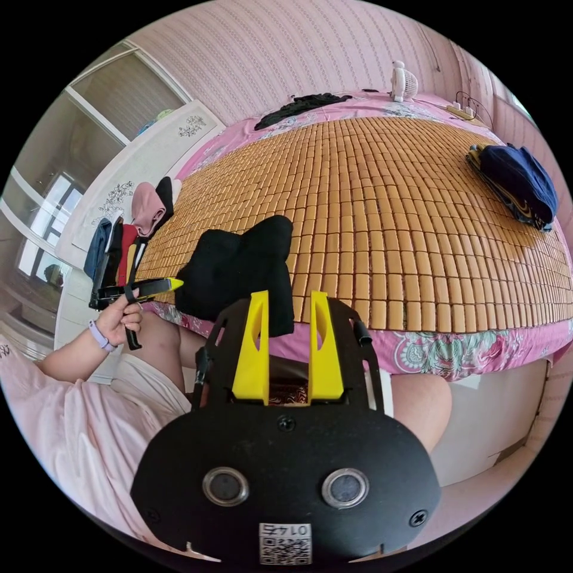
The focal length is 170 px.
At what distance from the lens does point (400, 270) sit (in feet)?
0.915

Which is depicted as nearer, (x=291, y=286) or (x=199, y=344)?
(x=291, y=286)

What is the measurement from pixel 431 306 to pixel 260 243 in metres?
0.396

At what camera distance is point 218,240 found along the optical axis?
44.4cm

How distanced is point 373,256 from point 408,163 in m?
0.399

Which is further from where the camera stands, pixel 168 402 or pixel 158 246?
pixel 158 246

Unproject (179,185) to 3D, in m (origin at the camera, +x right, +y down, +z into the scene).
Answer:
(-0.835, -0.828, 0.974)

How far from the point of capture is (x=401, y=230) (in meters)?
0.301

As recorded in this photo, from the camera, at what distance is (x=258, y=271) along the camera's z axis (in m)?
0.376

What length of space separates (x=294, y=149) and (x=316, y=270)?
2.128ft

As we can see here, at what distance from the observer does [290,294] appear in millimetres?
342

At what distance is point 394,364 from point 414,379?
0.051 meters

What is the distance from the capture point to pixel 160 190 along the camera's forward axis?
0.852 metres

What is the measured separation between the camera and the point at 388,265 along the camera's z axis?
0.960 feet

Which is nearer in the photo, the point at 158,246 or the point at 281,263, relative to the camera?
the point at 281,263

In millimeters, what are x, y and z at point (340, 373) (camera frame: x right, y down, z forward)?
(22, 34, 65)

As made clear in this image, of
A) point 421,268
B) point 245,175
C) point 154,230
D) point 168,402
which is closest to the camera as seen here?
point 421,268

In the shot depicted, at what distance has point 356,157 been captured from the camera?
440 mm

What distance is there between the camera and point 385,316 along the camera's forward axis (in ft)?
0.879

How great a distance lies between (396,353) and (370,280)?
0.479 ft

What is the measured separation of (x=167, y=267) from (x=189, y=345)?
372mm

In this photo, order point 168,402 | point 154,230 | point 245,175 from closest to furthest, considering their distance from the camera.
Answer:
point 168,402 → point 245,175 → point 154,230

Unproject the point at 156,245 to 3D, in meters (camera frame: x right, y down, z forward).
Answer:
(-0.786, -0.285, 0.795)
